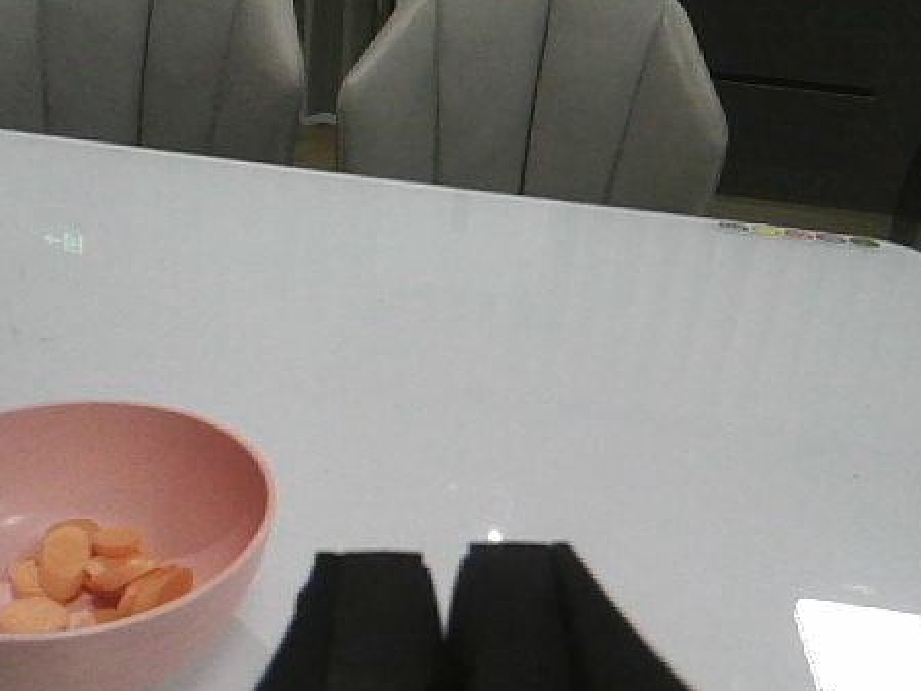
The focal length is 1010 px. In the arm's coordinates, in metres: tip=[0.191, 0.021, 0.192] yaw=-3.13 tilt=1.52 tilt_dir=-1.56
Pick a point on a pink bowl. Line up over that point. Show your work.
Pink bowl: pixel (62, 671)
Going straight down, the gripper lands at: (447, 624)
Error right in the image: about -0.098 m
Error up in the image: about 0.130 m (as if seen from straight overhead; perspective puts the point's pixel below the landing spot)
Image right, in the arm's axes = (cos(yaw), sin(yaw)) = (cos(-3.13), sin(-3.13)) = (-1.000, -0.012)
Image up, in the arm's axes = (-sin(yaw), cos(yaw)) = (0.012, -1.000)
Move = error right * image right + error up * image up = -0.098 * (-1.000, -0.012) + 0.130 * (0.012, -1.000) = (0.100, -0.129) m
Goal = tip + move = (0.191, 0.021) + (0.100, -0.129) = (0.291, -0.108) m
Distance to move = sqrt(0.100^2 + (-0.129)^2) = 0.163 m
Lined up already (within 0.02 m)? 0.163 >= 0.02, so no
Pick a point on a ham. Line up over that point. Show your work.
Ham: pixel (89, 575)
Going straight down, the gripper lands at: (447, 624)
Error right in the image: about -0.116 m
Error up in the image: about 0.204 m
Image right, in the arm's axes = (cos(yaw), sin(yaw)) = (cos(-3.13), sin(-3.13)) = (-1.000, -0.012)
Image up, in the arm's axes = (-sin(yaw), cos(yaw)) = (0.012, -1.000)
Move = error right * image right + error up * image up = -0.116 * (-1.000, -0.012) + 0.204 * (0.012, -1.000) = (0.118, -0.203) m
Goal = tip + move = (0.191, 0.021) + (0.118, -0.203) = (0.309, -0.182) m
Distance to move = sqrt(0.118^2 + (-0.203)^2) = 0.235 m
Lined up already (within 0.02 m)? 0.235 >= 0.02, so no
